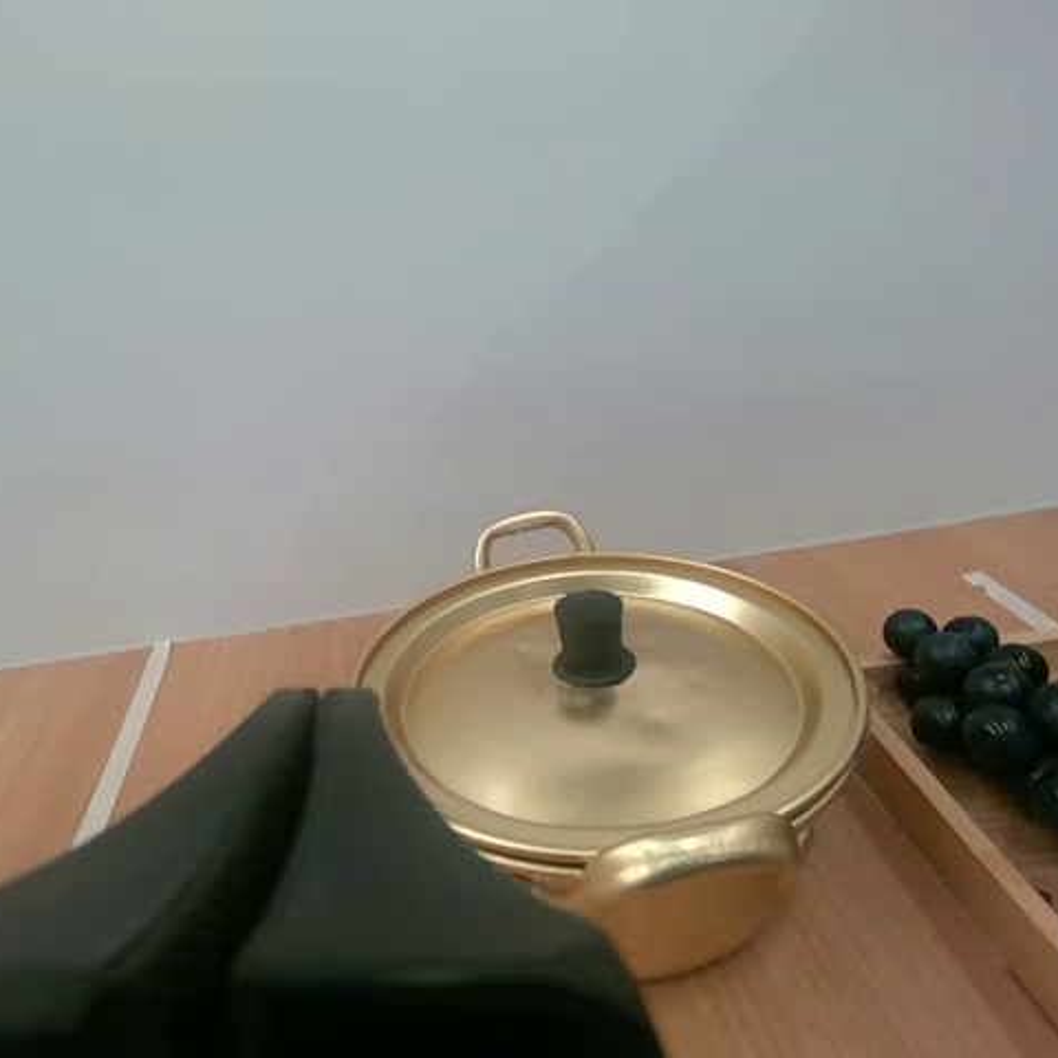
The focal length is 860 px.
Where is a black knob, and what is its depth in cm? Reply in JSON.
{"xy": [589, 635], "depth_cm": 28.2}
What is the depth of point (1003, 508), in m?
0.51
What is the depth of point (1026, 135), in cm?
42.6
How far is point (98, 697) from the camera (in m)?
0.47
